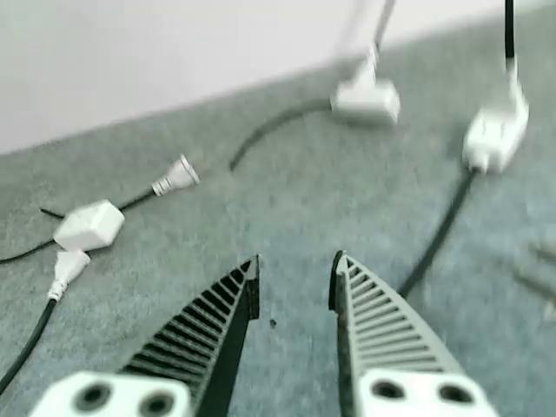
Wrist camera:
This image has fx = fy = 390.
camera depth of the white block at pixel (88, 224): 29.2 centimeters
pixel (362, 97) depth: 35.2 centimeters
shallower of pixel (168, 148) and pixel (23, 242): pixel (23, 242)
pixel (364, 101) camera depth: 34.8 centimeters
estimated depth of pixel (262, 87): 44.6 centimeters
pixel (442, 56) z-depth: 40.3 centimeters
